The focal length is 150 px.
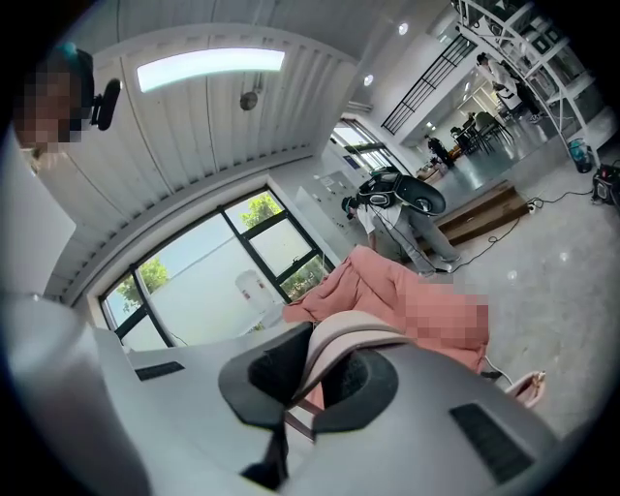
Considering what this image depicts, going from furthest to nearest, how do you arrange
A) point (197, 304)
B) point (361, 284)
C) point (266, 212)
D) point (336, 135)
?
point (336, 135), point (266, 212), point (197, 304), point (361, 284)

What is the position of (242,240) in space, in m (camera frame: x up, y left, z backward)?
(0.181, 1.135, -2.187)

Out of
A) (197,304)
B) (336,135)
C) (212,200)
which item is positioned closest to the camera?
(197,304)

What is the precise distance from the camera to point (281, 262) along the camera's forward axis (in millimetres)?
2331

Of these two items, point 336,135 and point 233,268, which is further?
point 336,135

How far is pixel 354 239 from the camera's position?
1979 mm

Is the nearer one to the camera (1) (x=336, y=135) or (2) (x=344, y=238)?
(2) (x=344, y=238)

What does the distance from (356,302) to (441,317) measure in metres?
0.473

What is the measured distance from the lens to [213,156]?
5.360ft

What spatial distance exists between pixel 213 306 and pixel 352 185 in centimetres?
288.4

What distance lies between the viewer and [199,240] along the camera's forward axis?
2.005 m

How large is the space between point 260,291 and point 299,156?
2.670 metres

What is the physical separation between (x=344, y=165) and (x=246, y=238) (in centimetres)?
278.7

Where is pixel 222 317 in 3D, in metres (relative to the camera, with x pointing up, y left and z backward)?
(-0.935, 1.325, -1.818)

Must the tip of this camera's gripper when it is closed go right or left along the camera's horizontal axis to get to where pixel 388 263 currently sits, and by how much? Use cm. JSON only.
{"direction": "right", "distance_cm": 39.8}

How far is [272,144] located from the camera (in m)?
2.203

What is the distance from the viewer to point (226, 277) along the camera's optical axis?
199.6 centimetres

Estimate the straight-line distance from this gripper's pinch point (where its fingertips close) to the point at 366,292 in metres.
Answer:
0.792

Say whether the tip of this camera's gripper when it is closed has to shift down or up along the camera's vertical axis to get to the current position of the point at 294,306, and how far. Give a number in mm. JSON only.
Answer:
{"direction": "down", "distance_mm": 287}

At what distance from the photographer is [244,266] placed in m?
2.127

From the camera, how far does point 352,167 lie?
3.294 metres

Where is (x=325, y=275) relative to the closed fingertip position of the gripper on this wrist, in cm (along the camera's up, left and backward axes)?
(-35.6, -18.8, -243.7)

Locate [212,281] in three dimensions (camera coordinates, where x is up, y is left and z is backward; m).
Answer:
(-0.433, 1.512, -1.914)

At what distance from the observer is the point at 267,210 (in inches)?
99.71

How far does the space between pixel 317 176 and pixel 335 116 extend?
52.56 inches

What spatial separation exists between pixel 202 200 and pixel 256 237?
102.7 centimetres

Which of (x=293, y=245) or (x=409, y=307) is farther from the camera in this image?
(x=293, y=245)
